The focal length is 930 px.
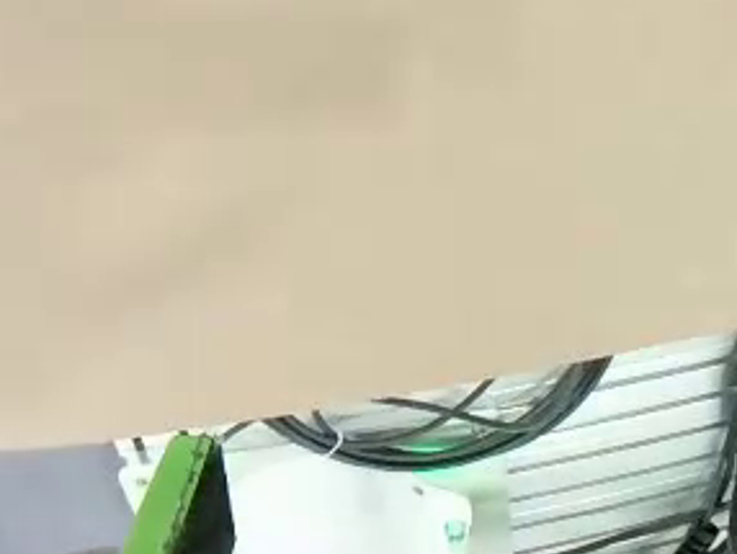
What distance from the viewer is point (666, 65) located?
0.304 metres

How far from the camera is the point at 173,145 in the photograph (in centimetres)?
30.3

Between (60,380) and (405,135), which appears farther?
(60,380)

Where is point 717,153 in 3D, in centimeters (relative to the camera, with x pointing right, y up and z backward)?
(12.9, 4.5, -32.5)

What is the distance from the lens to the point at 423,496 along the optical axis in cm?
57.6

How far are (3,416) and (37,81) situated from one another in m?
0.149

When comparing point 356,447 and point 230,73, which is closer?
point 230,73

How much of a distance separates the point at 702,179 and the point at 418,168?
10.8 cm

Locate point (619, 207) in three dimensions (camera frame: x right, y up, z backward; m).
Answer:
(0.092, 0.025, -0.334)

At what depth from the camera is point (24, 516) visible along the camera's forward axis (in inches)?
66.06

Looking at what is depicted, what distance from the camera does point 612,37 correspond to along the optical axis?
11.64 inches

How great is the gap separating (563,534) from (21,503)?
1.303m

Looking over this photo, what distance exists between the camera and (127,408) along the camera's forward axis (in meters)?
0.365

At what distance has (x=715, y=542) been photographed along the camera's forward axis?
637mm

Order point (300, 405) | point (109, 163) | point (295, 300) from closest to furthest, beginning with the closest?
point (109, 163)
point (295, 300)
point (300, 405)

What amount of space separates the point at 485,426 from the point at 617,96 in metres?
0.301

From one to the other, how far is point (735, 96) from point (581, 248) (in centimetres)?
8.1

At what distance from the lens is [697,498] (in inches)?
25.59

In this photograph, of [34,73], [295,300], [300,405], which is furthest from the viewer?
[300,405]

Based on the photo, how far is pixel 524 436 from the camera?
569 millimetres

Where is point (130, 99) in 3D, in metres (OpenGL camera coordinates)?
(-0.078, 0.056, -0.293)

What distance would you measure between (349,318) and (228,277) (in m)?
0.048

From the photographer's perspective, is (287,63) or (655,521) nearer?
(287,63)
